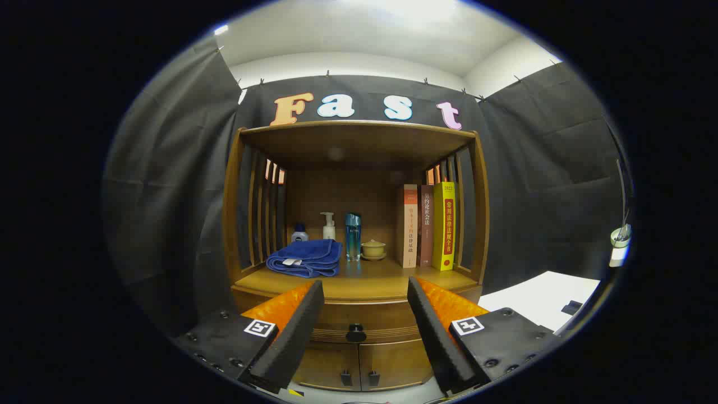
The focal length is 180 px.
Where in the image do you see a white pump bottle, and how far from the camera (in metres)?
(328,226), 0.639 metres

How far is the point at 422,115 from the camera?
1.09 meters

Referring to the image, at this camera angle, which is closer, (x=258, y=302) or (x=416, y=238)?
(x=258, y=302)

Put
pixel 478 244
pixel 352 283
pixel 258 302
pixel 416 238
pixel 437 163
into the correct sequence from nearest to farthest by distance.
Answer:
pixel 258 302, pixel 478 244, pixel 352 283, pixel 416 238, pixel 437 163

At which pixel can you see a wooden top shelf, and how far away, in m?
(359,130), 0.372 m

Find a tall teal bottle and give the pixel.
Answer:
(353, 236)

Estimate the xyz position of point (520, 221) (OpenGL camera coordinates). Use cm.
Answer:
(117.4, -10.8, -100.2)

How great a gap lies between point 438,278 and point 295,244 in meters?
0.41

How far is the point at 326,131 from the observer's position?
0.37 meters

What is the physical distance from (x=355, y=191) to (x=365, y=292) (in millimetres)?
445

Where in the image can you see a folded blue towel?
(305, 258)

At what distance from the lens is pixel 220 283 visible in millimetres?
737

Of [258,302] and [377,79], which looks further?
[377,79]

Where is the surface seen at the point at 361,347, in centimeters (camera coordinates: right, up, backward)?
(-0.5, -33.6, -28.3)

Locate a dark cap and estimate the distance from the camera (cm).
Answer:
(299, 232), 62.6 cm

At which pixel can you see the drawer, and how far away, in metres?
(358, 317), 0.295 metres

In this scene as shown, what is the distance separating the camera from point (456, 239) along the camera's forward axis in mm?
449

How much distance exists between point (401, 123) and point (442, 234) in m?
0.34

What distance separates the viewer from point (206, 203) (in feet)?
2.45

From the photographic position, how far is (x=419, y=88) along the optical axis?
1121 millimetres

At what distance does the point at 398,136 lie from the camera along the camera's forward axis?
0.40 m

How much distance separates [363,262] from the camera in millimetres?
587

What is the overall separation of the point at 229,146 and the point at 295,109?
0.55 m
